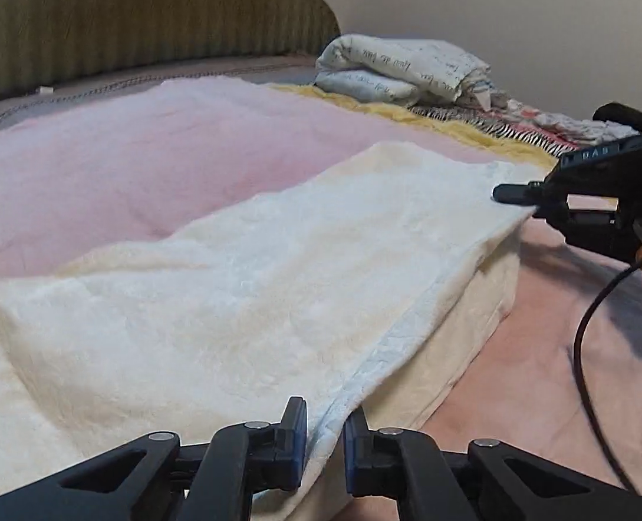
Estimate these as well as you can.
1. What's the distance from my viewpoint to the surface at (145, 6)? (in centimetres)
123.5cm
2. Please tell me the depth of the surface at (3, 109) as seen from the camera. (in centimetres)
83.8cm
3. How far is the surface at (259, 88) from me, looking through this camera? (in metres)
0.717m
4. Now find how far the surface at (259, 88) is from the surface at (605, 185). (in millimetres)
609mm
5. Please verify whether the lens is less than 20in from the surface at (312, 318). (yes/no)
yes
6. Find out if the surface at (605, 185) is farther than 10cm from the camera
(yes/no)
yes
